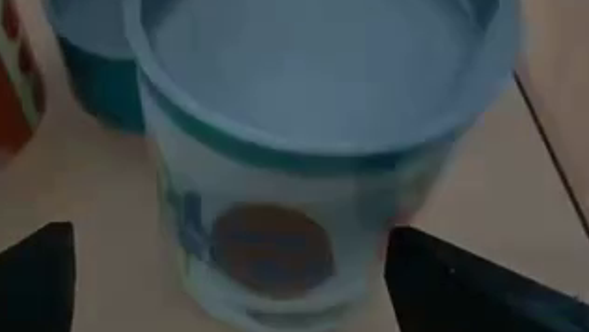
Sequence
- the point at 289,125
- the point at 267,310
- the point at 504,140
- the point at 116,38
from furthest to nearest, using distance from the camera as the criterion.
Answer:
1. the point at 504,140
2. the point at 116,38
3. the point at 267,310
4. the point at 289,125

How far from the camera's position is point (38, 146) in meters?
0.180

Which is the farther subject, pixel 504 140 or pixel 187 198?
pixel 504 140

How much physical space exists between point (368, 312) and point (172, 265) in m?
0.053

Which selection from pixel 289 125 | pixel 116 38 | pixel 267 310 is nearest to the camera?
pixel 289 125

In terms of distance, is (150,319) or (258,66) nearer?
(258,66)

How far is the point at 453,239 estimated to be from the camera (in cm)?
17.8

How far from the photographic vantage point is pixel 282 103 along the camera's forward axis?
100mm

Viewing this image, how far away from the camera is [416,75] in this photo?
10.7 cm

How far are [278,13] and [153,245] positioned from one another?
0.082 metres

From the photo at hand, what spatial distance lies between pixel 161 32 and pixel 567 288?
0.423 feet

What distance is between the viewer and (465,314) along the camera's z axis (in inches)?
3.50

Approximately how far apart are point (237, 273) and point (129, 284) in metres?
0.046

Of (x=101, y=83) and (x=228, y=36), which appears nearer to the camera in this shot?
(x=228, y=36)

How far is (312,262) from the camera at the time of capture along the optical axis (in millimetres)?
120

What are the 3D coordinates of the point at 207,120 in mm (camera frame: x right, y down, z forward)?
(-13, -7, 89)

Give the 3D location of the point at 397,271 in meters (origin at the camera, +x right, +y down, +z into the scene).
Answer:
(0.017, 0.018, 0.108)

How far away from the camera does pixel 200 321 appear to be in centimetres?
15.7

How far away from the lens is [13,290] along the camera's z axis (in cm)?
7.2

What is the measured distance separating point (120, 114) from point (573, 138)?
0.593 ft

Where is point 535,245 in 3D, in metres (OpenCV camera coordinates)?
(0.065, 0.022, 0.180)

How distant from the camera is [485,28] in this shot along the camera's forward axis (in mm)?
105
